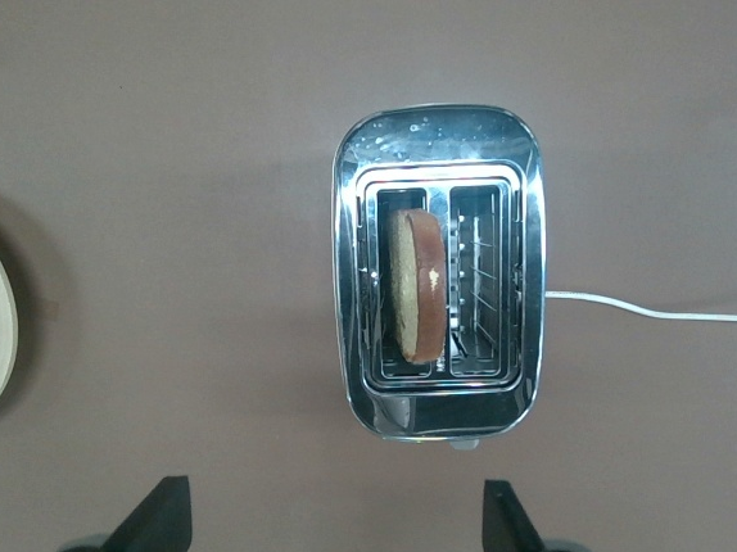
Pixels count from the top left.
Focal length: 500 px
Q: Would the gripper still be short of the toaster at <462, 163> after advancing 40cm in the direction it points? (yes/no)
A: no
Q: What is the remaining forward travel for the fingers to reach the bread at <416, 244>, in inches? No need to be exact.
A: 6
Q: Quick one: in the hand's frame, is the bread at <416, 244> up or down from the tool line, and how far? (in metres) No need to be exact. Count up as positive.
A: 0.08
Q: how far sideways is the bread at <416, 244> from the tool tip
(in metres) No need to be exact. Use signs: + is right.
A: 0.04
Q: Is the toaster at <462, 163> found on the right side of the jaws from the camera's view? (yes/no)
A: yes
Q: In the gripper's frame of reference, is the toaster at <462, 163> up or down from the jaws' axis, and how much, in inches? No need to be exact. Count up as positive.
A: 6
